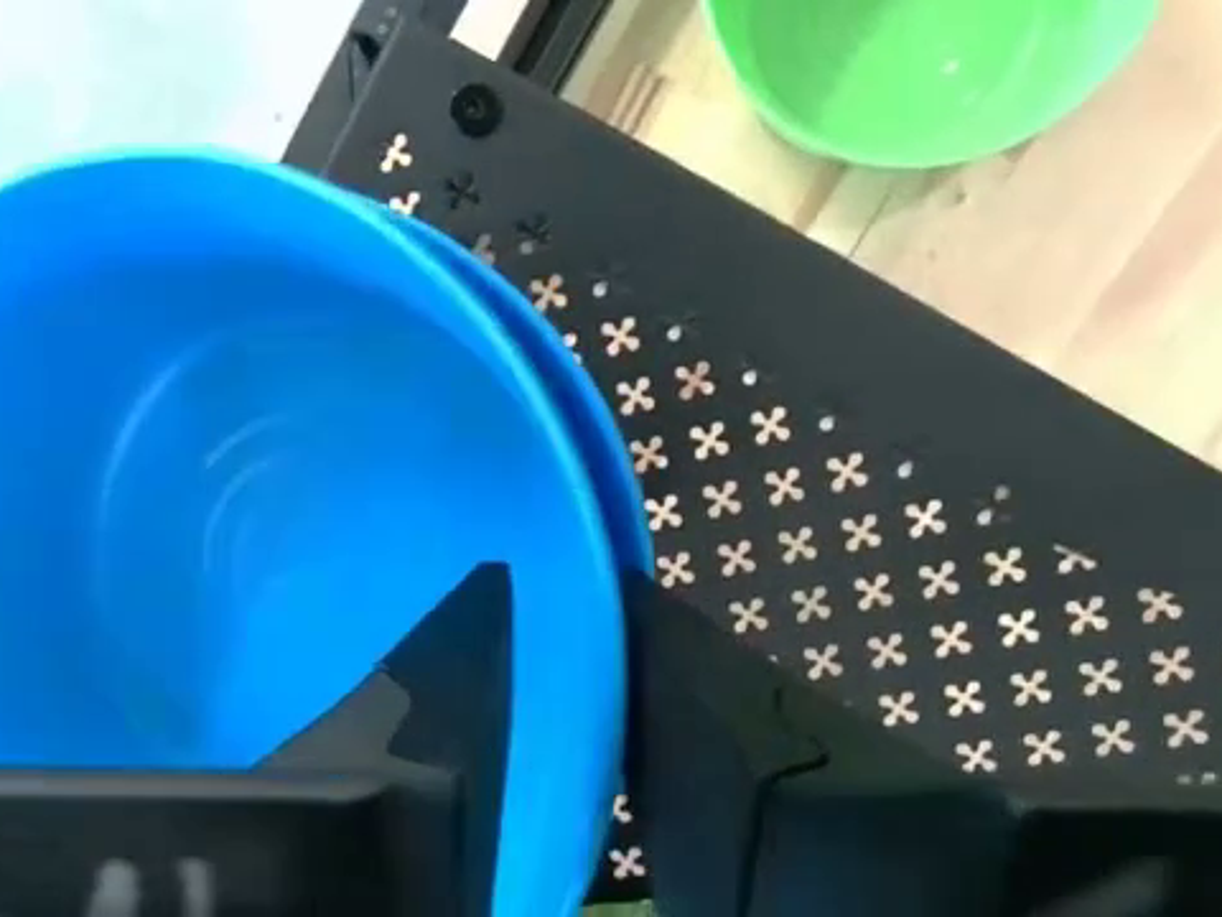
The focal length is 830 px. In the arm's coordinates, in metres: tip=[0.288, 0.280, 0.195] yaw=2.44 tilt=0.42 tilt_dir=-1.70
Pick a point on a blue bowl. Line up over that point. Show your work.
Blue bowl: at (184, 487)
Where the gripper would land: (584, 598)
Error right in the image ≈ -0.072 m
Error up in the image ≈ 0.015 m
Image right, in the arm's axes = (cos(yaw), sin(yaw)) = (cos(2.44), sin(2.44)) = (-0.764, 0.645)
Image up, in the arm's axes = (-sin(yaw), cos(yaw)) = (-0.645, -0.764)
Move = error right × image right + error up × image up = -0.072 × (-0.764, 0.645) + 0.015 × (-0.645, -0.764) = (0.045, -0.058) m
Goal = tip + move = (0.288, 0.280) + (0.045, -0.058) = (0.333, 0.222) m
Length of the move = √(0.045² + (-0.058)²) = 0.073 m
Lined up to begin with (within 0.02 m)? 0.073 ≥ 0.02, so no
